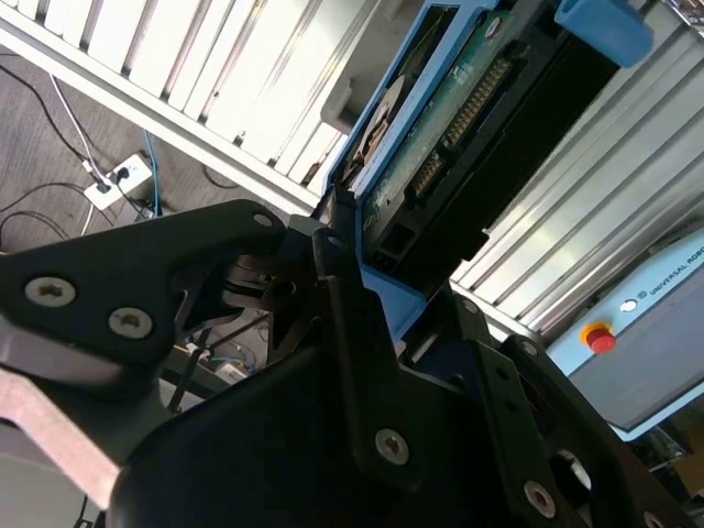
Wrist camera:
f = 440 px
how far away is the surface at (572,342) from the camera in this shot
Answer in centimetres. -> 52.6
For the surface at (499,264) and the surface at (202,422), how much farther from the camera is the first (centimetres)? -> 45.6
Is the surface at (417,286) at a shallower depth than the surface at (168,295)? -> Nope
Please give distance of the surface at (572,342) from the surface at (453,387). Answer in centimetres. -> 50.3
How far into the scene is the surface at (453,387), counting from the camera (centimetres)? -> 9.4
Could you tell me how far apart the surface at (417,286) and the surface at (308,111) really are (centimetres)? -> 34.3
